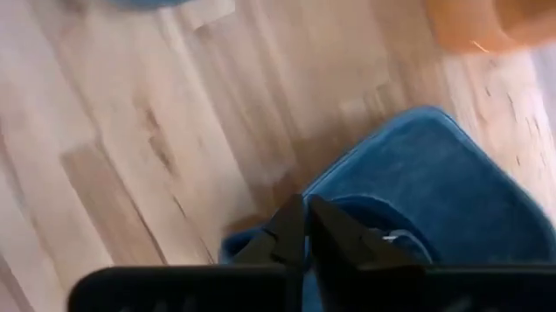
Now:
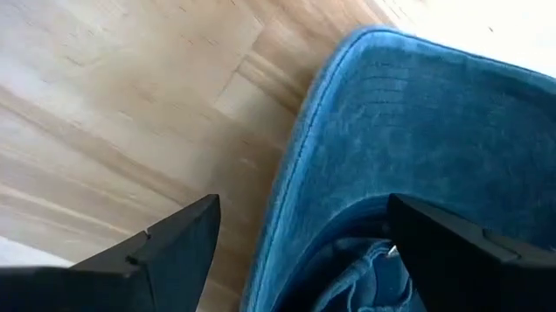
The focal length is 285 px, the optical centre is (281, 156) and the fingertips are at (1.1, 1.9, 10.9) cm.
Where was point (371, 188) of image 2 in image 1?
[392, 200]
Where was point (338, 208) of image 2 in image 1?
[368, 193]
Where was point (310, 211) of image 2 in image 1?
[351, 180]
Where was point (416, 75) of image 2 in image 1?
[455, 154]
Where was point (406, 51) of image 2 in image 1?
[456, 138]
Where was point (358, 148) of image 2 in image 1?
[398, 168]
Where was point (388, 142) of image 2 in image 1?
[415, 180]
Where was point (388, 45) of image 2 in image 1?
[447, 127]
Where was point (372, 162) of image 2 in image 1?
[401, 184]
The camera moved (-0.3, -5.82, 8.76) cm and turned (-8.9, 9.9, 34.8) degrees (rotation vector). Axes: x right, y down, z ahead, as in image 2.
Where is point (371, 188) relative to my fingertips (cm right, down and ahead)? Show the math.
In image 1: (392, 200)
Lens distortion: small
With the camera's turn undone = (392, 200) rotated by (8.9, -9.9, -34.8) degrees = (334, 103)
Parallax in y = 103 − 188 = -85 px
Pixels from centre = 103 − 156 = -53 px
Depth = (focal length × move down − pixels from centre × move ahead) / parallax = (285 × (-5.82) − (-53) × 8.76) / (-85) = (-1658.7 − (-464.28)) / (-85) = -1194.42 / (-85) = 14.1 cm
Right of the camera = (x − centre x) × depth / focal length = (371 − 281) × 14.1 / 285 = 4.5 cm
Down from the camera = (y − centre y) × depth / focal length = (188 − 156) × 14.1 / 285 = 1.6 cm
Offset = (right, down, depth) − fingertips = (4.5, 1.6, 14.1) − (1.1, 1.9, 10.9) = (3.4, -0.3, 3.2) cm
Between the fingers? no
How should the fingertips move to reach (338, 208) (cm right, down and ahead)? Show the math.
In image 1: (368, 193)
Lens distortion: small
With the camera's turn undone = (368, 193) rotated by (8.9, -9.9, -34.8) degrees = (312, 110)
Parallax in y = 110 − 208 = -98 px
Pixels from centre = 110 − 156 = -46 px
Depth = (focal length × move down − pixels from centre × move ahead) / parallax = (285 × (-5.82) − (-46) × 8.76) / (-98) = (-1658.7 − (-402.96)) / (-98) = -1255.74 / (-98) = 12.8 cm
Right of the camera = (x − centre x) × depth / focal length = (338 − 281) × 12.8 / 285 = 2.6 cm
Down from the camera = (y − centre y) × depth / focal length = (208 − 156) × 12.8 / 285 = 2.3 cm
Offset = (right, down, depth) − fingertips = (2.6, 2.3, 12.8) − (1.1, 1.9, 10.9) = (1.5, 0.4, 1.9) cm
Between the fingers? no
